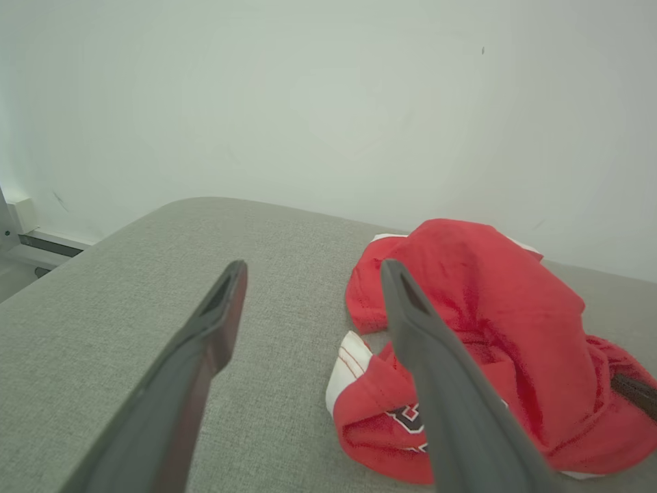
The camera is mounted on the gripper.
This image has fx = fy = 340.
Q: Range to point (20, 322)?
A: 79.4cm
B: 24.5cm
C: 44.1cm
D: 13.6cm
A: B
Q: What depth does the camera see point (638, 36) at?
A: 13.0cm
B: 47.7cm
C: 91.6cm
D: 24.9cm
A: B
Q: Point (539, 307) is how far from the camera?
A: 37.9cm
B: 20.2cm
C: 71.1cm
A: B
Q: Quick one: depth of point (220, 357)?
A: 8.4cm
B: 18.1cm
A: A
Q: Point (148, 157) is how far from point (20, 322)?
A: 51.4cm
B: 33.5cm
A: A
